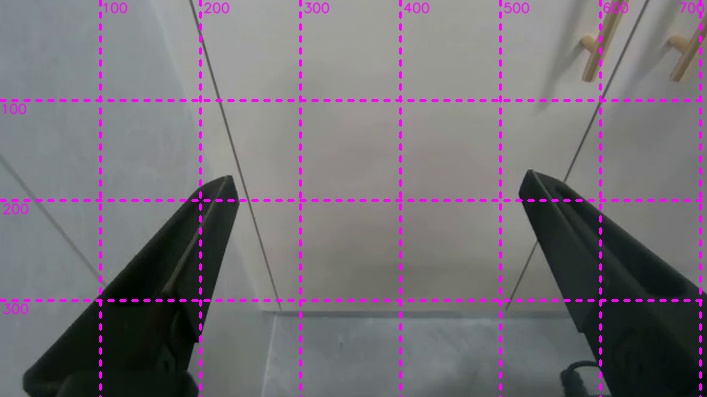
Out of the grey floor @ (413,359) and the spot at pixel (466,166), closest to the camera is the spot at pixel (466,166).
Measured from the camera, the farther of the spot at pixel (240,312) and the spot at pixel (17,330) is the spot at pixel (240,312).
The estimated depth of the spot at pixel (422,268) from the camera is 0.596 m.
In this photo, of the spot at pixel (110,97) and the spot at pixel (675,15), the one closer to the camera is the spot at pixel (110,97).
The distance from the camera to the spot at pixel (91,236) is 0.246 m.
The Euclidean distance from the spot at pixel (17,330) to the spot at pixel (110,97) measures 0.160 m.
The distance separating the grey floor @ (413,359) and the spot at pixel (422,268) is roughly 0.205 m.
